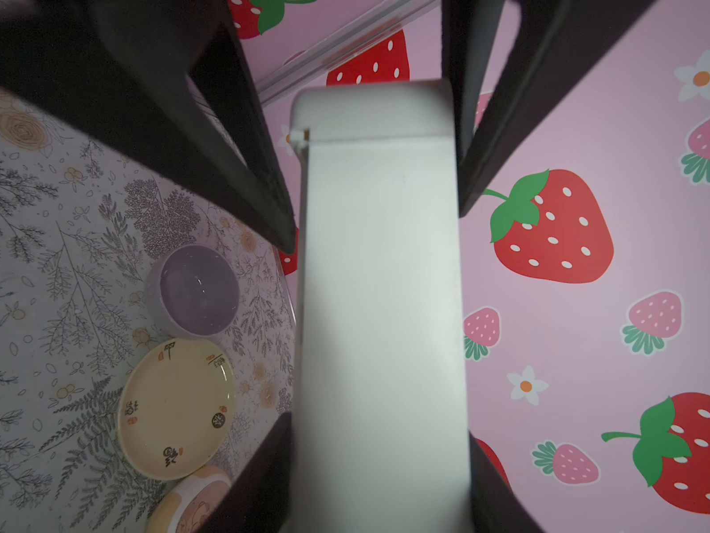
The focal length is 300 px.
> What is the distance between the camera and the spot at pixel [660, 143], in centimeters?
41.1 centimeters
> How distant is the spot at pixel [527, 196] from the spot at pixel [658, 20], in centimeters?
27.5 centimeters
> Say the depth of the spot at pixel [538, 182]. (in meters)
0.475 meters
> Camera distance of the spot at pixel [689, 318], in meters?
0.418 meters
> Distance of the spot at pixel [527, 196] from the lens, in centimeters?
48.3 centimeters
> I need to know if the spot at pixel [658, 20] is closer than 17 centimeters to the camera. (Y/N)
N
